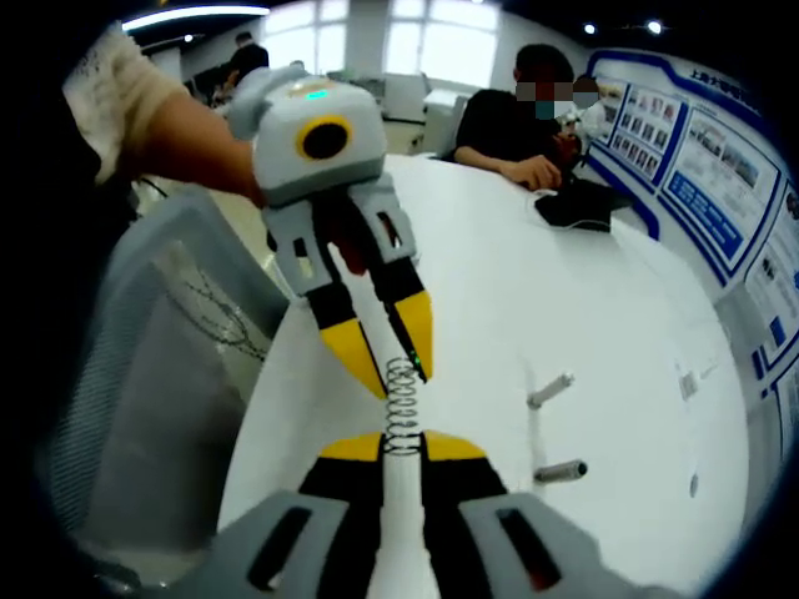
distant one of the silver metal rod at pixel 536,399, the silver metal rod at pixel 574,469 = the silver metal rod at pixel 536,399
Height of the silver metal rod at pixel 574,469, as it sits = 6 centimetres
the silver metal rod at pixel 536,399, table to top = 6 centimetres
